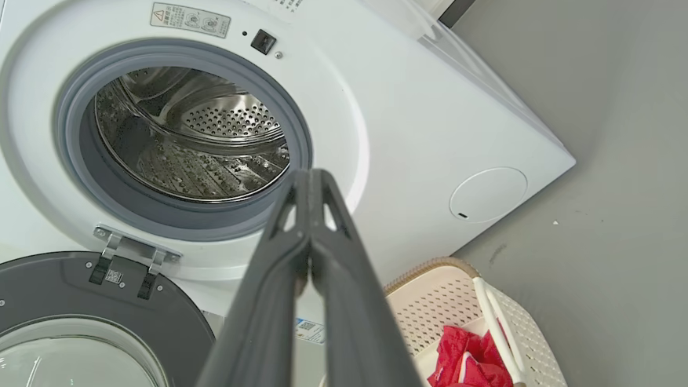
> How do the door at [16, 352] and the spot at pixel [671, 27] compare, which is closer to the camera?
The door at [16, 352], it seems.
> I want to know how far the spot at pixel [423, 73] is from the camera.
I'd say 44.8 centimeters.
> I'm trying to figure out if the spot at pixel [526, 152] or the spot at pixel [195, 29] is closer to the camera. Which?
The nearer one is the spot at pixel [195, 29].
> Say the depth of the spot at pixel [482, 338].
It's roughly 61.8 centimeters from the lens.
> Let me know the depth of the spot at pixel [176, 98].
Approximately 84.9 centimeters.
